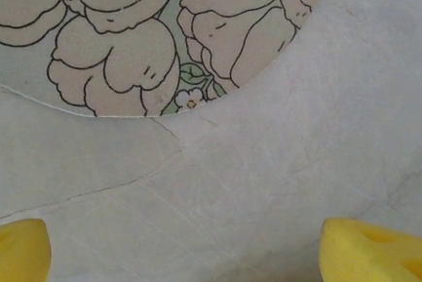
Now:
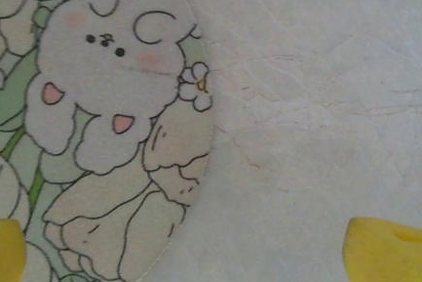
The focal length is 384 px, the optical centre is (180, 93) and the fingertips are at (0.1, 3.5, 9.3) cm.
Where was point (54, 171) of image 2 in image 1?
out of view
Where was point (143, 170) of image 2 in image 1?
out of view
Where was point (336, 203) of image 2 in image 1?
[394, 62]
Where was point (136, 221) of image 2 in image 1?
[257, 30]
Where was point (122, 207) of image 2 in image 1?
[249, 13]
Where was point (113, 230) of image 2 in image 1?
[236, 32]
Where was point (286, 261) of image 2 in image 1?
[351, 101]
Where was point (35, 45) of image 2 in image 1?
out of view
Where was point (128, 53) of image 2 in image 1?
out of view
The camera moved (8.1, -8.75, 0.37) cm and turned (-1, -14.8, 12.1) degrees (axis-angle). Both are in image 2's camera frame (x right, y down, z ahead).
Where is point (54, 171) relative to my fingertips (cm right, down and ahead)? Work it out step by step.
Match in image 1: out of view, so can't triangulate
Depth ~ 14.0 cm
Right of the camera = (x - centre x) * depth / focal length = (54 - 180) * 14.0 / 384 = -4.6 cm
Down from the camera = (y - centre y) * depth / focal length = (171 - 93) * 14.0 / 384 = 2.8 cm
From the fingertips = (right, down, depth) - fingertips = (-4.6, 2.8, 14.0) - (0.1, 3.5, 9.3) = (-4.7, -0.7, 4.7) cm
Would closing now pinch that exact spot? no
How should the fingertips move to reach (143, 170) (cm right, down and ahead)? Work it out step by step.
Match in image 1: out of view, so can't triangulate
Depth ~ 14.2 cm
Right of the camera = (x - centre x) * depth / focal length = (143 - 180) * 14.2 / 384 = -1.4 cm
Down from the camera = (y - centre y) * depth / focal length = (170 - 93) * 14.2 / 384 = 2.8 cm
From the fingertips = (right, down, depth) - fingertips = (-1.4, 2.8, 14.2) - (0.1, 3.5, 9.3) = (-1.5, -0.7, 4.9) cm
Would closing now pinch that exact spot? no
